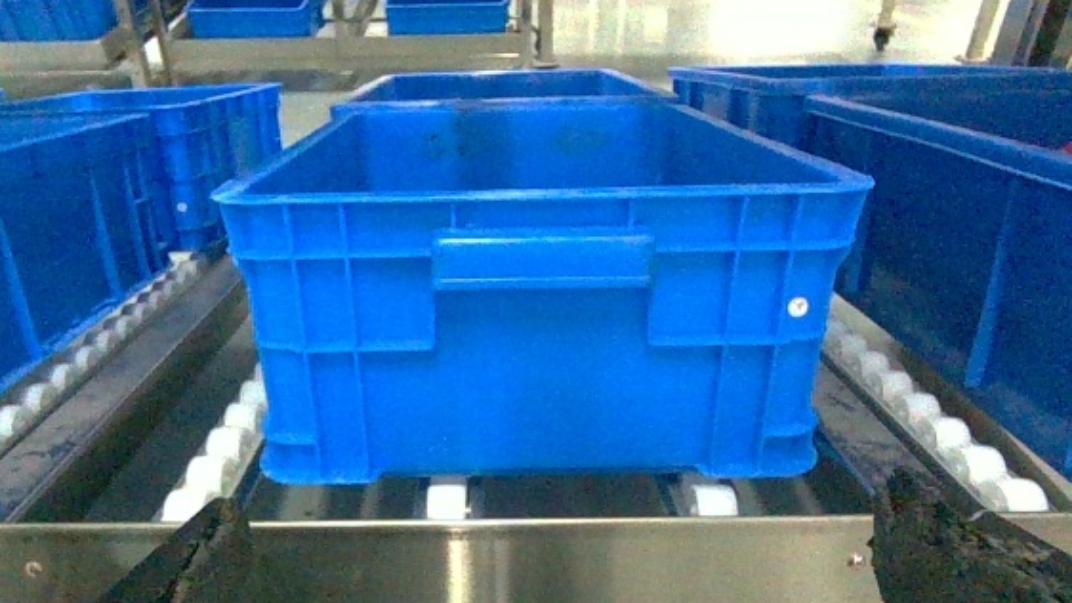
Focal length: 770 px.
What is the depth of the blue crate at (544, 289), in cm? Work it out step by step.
Actual span: about 28.9 cm
Edge pixels: (250, 294), (830, 285)
Apparent span = sqrt((830 - 250)^2 + (294 - 285)^2) = 580 px
Distance = focal length * actual span / apparent span = 770 * 28.9 / 580 = 38.4 cm
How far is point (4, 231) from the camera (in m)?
0.559
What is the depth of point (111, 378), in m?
0.537
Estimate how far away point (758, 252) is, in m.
0.365
